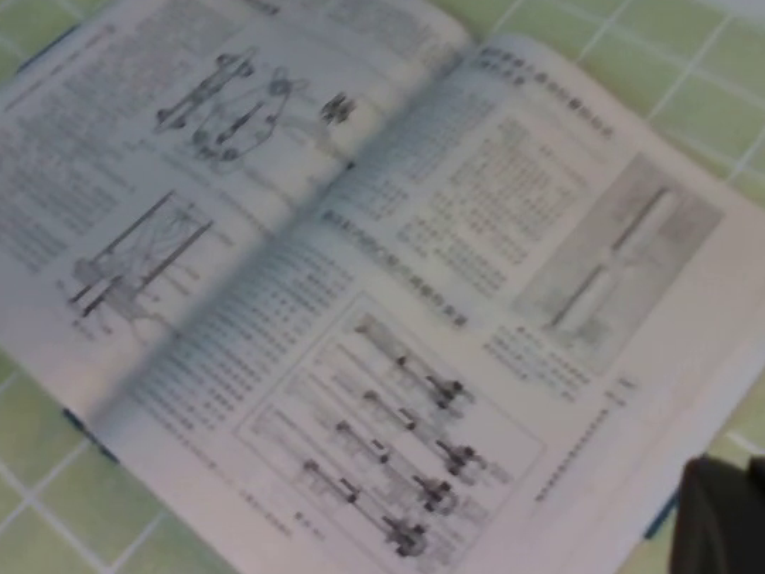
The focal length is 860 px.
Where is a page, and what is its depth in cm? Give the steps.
Location: (441, 407)
Edge pixels: (315, 211), (647, 522)
Size in pixels = √((647 - 315)² + (522 - 211)²) = 455 px
Real size ≈ 19.9 cm
Depth = focal length × real size / size in pixels = 860 × 19.9 / 455 = 37.6 cm
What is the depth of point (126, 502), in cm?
36.0
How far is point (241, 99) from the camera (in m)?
0.423
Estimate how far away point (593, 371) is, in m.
0.374
